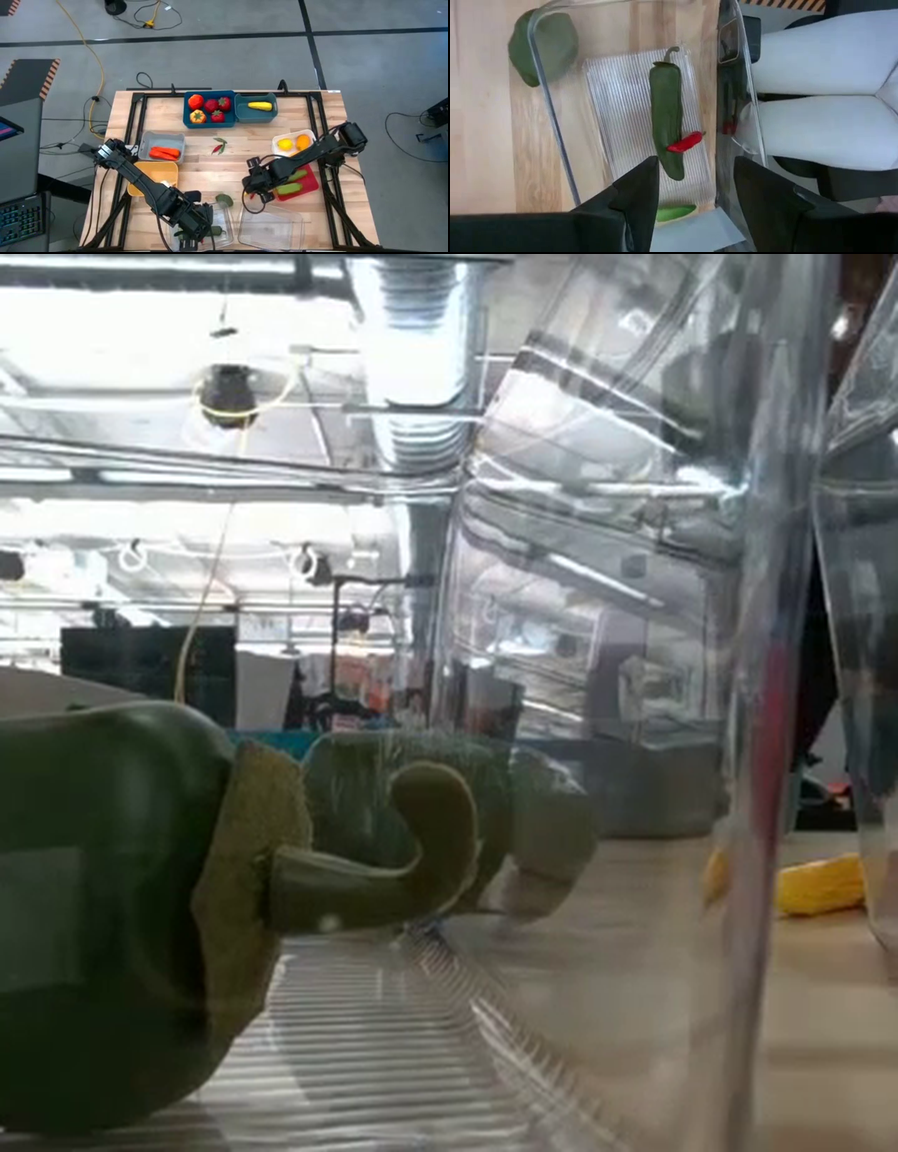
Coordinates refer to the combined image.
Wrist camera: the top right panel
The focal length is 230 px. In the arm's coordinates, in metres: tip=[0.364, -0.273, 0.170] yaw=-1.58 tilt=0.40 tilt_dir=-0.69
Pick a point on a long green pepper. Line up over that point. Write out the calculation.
Long green pepper: pixel (665, 119)
Spot straight below the gripper: (652, 141)
Offset right in the picture ~ 0.013 m
Offset up in the picture ~ 0.024 m
Picture right, in the arm's axes = (cos(yaw), sin(yaw)) = (cos(-1.58), sin(-1.58)) = (-0.009, -1.000)
Picture up, in the arm's axes = (-sin(yaw), cos(yaw)) = (1.000, -0.009)
Move = offset right * picture right + offset up * picture up = 0.013 * (-0.009, -1.000) + 0.024 * (1.000, -0.009) = (0.024, -0.013) m
Target = tip + move = (0.364, -0.273) + (0.024, -0.013) = (0.388, -0.286) m
Distance to move = sqrt(0.024**2 + (-0.013)**2) = 0.027 m
Lined up to begin with (within 0.02 m)? 0.027 >= 0.02, so no
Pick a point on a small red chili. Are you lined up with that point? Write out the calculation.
Small red chili: pixel (685, 142)
Spot straight below the gripper: (652, 141)
Offset right in the picture ~ 0.034 m
Offset up in the picture ~ -0.001 m
Picture right, in the arm's axes = (cos(yaw), sin(yaw)) = (cos(-1.58), sin(-1.58)) = (-0.009, -1.000)
Picture up, in the arm's axes = (-sin(yaw), cos(yaw)) = (1.000, -0.009)
Move = offset right * picture right + offset up * picture up = 0.034 * (-0.009, -1.000) + (-0.001) * (1.000, -0.009) = (-0.001, -0.034) m
Target = tip + move = (0.364, -0.273) + (-0.001, -0.034) = (0.363, -0.307) m
Distance to move = sqrt((-0.001)**2 + (-0.034)**2) = 0.034 m
Lined up (within 0.02 m)? 0.034 >= 0.02, so no
